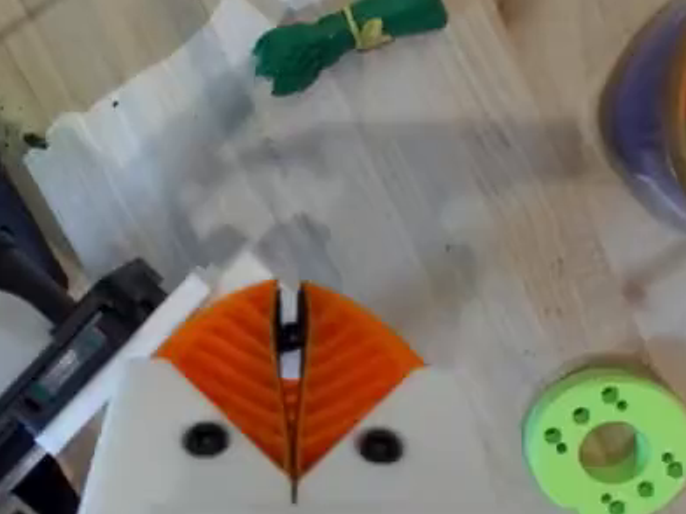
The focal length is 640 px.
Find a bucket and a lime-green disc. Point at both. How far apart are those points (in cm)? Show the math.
Bucket: at (644, 121), depth ~ 27.7 cm
Lime-green disc: at (613, 493), depth ~ 36.3 cm
Difference in the image plane ~ 19.3 cm
Depth difference = 36.3 - 27.7 = 8.6 cm
Total distance = sqrt(difference in the image plane**2 + depth difference**2) = sqrt(19.3**2 + 8.6**2) = 21.1 cm
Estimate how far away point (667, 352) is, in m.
0.36
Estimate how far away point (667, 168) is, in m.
0.27
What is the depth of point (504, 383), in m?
0.38
